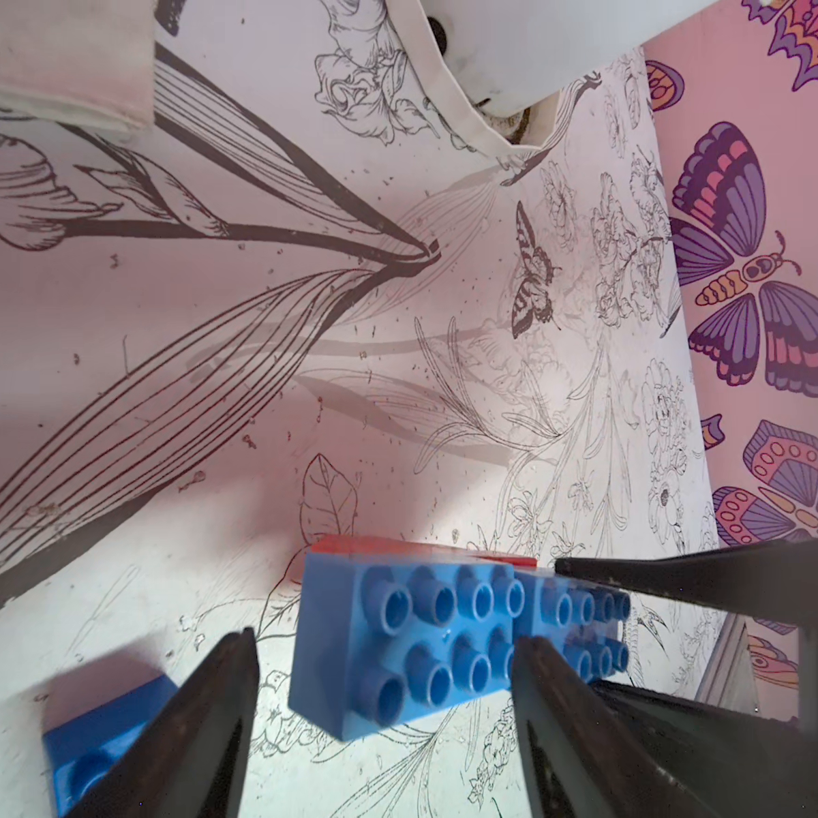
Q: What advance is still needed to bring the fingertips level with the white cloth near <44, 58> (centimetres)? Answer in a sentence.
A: In the gripper's forward direction, the gap from the tips to the white cloth near <44, 58> measures 9.3cm.
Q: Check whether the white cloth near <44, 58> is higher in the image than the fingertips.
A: Yes.
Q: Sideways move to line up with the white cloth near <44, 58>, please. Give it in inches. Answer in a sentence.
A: In the left-right direction, the white cloth near <44, 58> is displaced from the claw by 3.8in left.
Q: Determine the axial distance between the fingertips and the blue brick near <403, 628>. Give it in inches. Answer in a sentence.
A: Moving straight along its axis, the tool tip reaches the level of the blue brick near <403, 628> after 0.2in.
